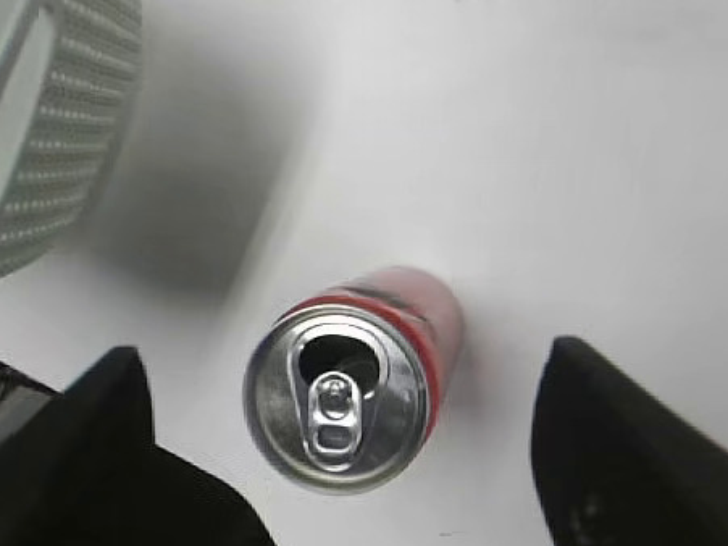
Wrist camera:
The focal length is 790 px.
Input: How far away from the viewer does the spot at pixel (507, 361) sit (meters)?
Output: 0.363 m
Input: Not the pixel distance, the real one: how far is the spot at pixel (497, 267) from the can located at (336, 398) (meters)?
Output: 0.151 m
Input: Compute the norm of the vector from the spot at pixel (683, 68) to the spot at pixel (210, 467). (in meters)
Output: 0.286 m
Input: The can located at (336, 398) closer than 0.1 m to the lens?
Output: Nope
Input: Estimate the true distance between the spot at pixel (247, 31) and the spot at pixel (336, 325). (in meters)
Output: 0.200 m
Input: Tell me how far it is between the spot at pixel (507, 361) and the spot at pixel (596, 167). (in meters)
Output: 0.095 m
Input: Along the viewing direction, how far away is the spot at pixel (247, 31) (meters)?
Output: 0.377 m
